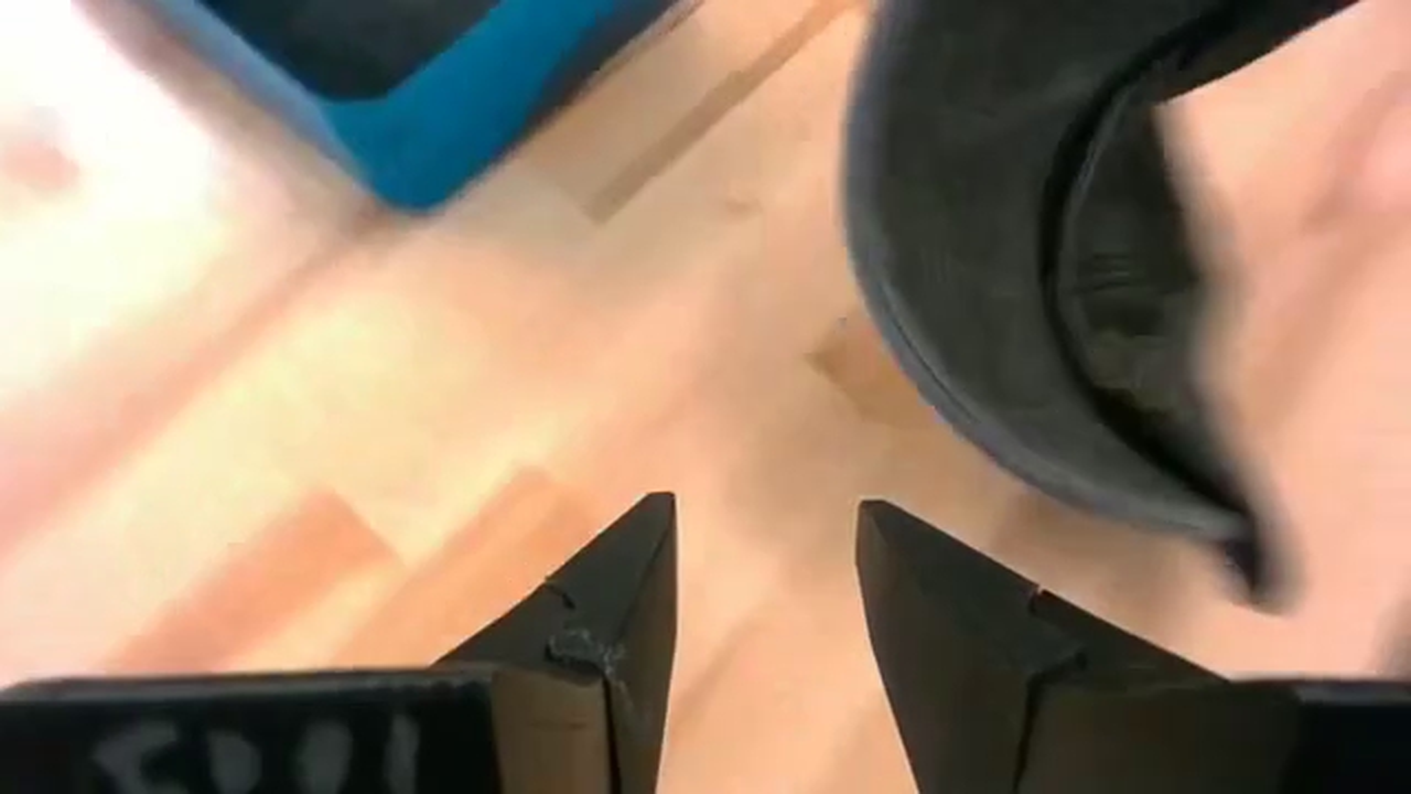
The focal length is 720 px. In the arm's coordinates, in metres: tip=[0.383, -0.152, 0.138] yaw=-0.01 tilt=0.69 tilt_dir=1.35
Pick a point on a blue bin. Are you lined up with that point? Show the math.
Blue bin: pixel (457, 73)
Going straight down, the gripper lands at: (675, 588)
Offset right in the image: about -0.075 m
Offset up in the image: about 0.148 m
Image right, in the arm's axes = (cos(yaw), sin(yaw)) = (cos(-0.01), sin(-0.01)) = (1.000, -0.010)
Image up, in the arm's axes = (-sin(yaw), cos(yaw)) = (0.010, 1.000)
Move = offset right * image right + offset up * image up = -0.075 * (1.000, -0.010) + 0.148 * (0.010, 1.000) = (-0.074, 0.149) m
New position = tip + move = (0.383, -0.152) + (-0.074, 0.149) = (0.309, -0.003) m
Length of the move = sqrt((-0.074)^2 + 0.149^2) = 0.166 m
Lined up (within 0.02 m)? 0.166 >= 0.02, so no
